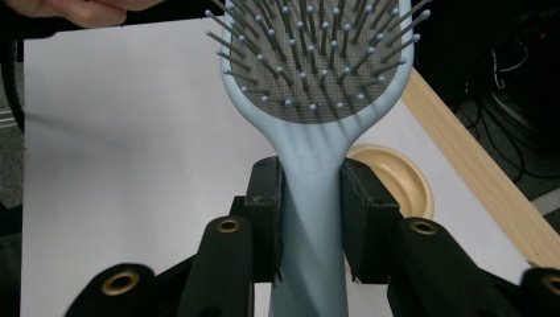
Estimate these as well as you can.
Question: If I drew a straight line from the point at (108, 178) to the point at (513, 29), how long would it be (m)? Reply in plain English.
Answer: distance from the point at (108, 178) to the point at (513, 29) is roughly 1.616 meters

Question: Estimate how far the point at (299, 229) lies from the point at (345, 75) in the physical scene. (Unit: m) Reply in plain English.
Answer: The distance separating the point at (345, 75) and the point at (299, 229) is roughly 0.048 meters.

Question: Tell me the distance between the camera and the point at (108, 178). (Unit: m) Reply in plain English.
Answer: The point at (108, 178) is at a depth of 0.321 meters.

